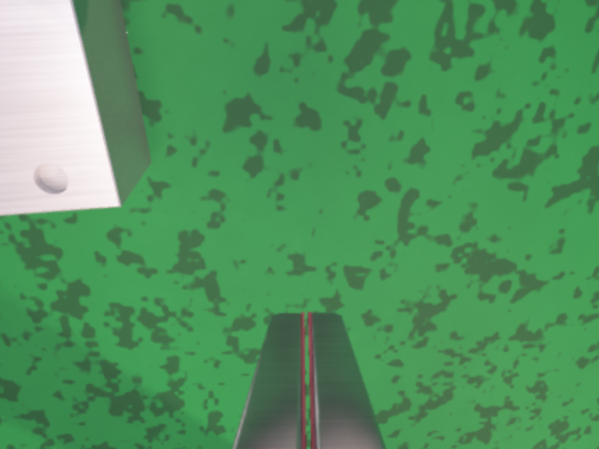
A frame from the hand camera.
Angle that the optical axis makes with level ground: 66 degrees
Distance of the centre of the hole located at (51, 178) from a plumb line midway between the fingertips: 2.7 inches
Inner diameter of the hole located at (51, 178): 0.4 inches
